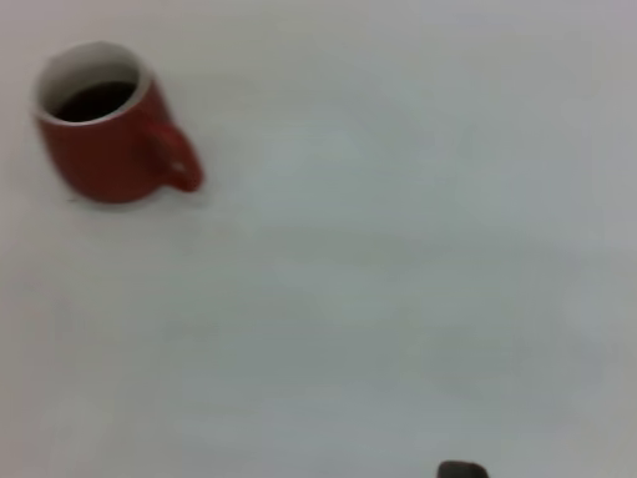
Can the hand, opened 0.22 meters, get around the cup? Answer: yep
